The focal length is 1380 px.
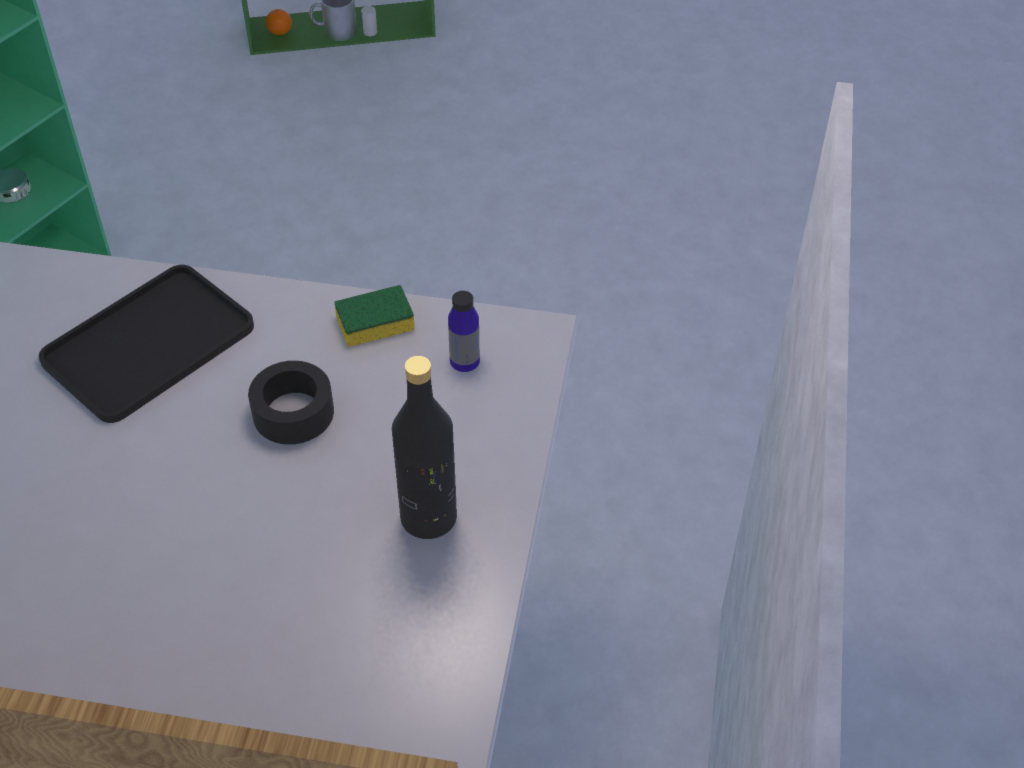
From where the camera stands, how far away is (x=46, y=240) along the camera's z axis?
3.30 m

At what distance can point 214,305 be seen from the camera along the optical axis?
210.2cm

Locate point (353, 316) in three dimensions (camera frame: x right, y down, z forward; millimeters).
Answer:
(-234, -100, 2043)

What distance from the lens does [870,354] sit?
10.084 ft

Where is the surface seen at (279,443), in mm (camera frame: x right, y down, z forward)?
(-325, 83, 1929)

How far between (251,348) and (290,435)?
19.9cm

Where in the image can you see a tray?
(145, 342)

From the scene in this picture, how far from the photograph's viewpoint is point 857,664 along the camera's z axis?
8.400 feet

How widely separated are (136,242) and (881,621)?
6.266 ft

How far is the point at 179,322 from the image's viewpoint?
6.819 ft

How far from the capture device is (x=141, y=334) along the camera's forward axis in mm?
2062

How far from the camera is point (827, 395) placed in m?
1.38

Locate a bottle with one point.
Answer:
(424, 457)

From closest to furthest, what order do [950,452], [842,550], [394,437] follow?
[842,550] < [394,437] < [950,452]

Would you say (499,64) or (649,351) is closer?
(649,351)

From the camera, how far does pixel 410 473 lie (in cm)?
172.2

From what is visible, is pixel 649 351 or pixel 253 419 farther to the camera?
pixel 649 351

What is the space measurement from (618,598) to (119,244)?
4.953 feet

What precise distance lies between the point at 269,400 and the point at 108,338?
0.934 feet
